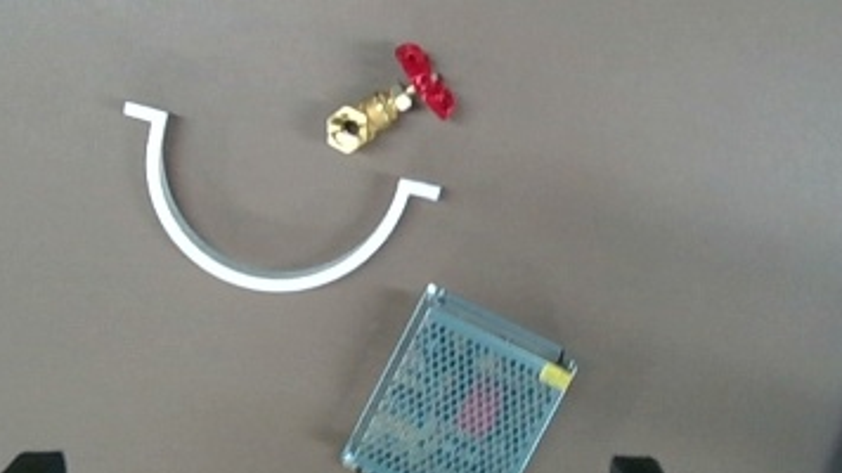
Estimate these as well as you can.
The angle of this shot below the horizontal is 79 degrees.
